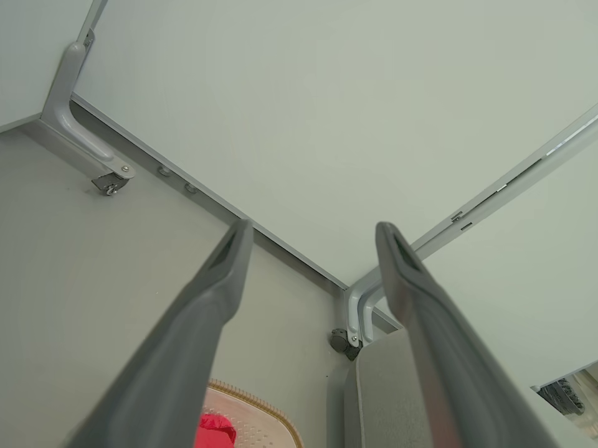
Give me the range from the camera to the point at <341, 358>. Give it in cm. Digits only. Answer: 88.9
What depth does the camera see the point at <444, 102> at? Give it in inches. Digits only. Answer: 26.7
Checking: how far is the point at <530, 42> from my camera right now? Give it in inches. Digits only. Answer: 23.5
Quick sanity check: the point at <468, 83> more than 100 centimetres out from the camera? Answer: Nope
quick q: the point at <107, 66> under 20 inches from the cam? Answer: Nope
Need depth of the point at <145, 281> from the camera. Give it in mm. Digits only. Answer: 638
